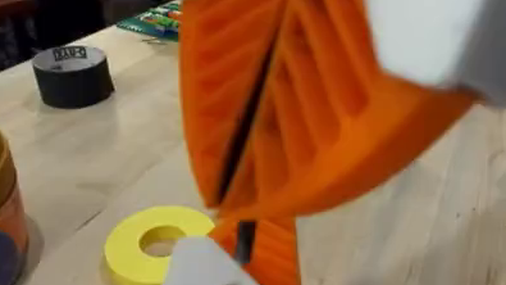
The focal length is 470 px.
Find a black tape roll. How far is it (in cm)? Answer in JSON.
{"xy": [72, 73], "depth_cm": 54.9}
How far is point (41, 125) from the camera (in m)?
0.534
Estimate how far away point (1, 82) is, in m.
0.614
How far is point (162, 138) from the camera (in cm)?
52.8
